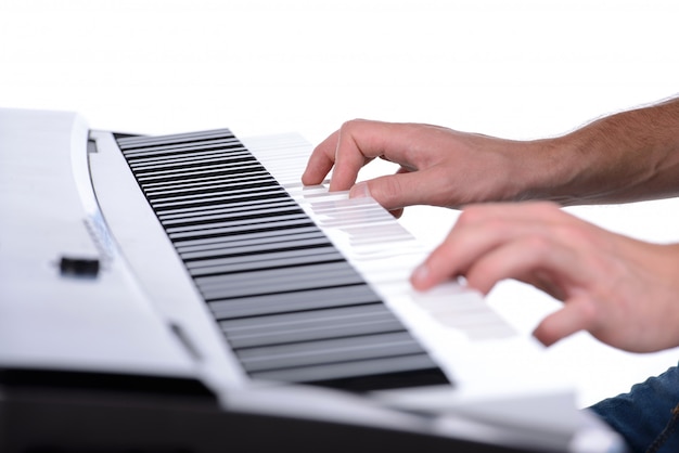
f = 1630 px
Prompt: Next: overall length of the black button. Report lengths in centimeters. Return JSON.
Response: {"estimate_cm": 2.4}

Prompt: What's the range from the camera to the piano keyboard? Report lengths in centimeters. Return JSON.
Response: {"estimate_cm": 105.9}

